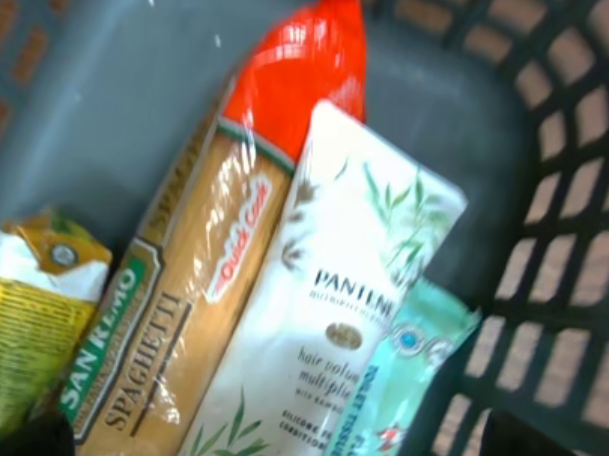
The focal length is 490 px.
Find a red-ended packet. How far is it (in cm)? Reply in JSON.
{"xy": [151, 351], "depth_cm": 18.0}
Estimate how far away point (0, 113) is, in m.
0.212
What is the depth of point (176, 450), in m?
0.184
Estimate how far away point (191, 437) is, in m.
0.179
